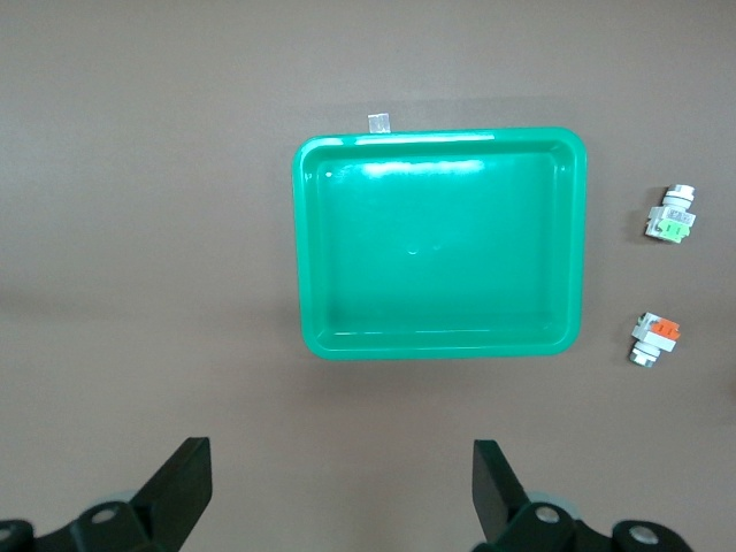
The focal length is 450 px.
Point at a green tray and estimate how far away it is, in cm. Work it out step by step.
Location: (437, 344)
Edge pixels: (297, 246), (584, 241)
Span in the image = sqrt((584 - 297)^2 + (246 - 241)^2) = 287 px
Real span: about 33.3 cm
Distance = focal length * real span / span in the image = 450 * 33.3 / 287 = 52.2 cm
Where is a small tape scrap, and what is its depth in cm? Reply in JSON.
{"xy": [380, 122], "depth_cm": 51.9}
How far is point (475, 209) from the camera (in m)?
0.538
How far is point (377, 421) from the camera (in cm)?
59.6
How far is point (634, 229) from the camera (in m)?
0.536
